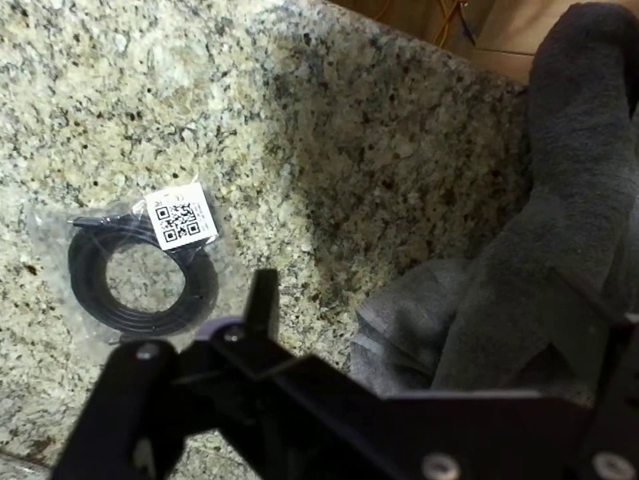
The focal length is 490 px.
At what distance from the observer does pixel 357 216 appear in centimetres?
43.8

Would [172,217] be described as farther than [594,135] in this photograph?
Yes

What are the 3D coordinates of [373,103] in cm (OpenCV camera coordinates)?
(4.4, -11.2, 40.1)

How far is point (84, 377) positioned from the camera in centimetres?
52.9

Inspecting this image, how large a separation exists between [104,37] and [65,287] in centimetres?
24.3

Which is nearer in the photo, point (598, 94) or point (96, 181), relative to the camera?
point (598, 94)

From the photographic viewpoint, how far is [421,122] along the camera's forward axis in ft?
1.32

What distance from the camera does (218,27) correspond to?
38.7 centimetres

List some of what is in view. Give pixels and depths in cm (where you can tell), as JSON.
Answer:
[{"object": "grey towel", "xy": [572, 167], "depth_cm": 35.2}, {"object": "granite counter", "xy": [192, 86], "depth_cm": 40.6}, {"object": "bagged black cable coil", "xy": [142, 286]}]

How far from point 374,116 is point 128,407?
0.35m

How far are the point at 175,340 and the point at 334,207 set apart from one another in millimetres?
203

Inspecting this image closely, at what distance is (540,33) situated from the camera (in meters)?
0.39

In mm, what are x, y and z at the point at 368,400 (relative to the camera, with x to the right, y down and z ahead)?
(9, 28, 86)

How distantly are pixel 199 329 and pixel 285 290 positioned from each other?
96 mm

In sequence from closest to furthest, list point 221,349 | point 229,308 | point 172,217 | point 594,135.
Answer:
1. point 221,349
2. point 594,135
3. point 172,217
4. point 229,308

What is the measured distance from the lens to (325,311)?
18.79 inches

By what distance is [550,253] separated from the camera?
1.136 feet

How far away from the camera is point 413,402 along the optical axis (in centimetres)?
9.2
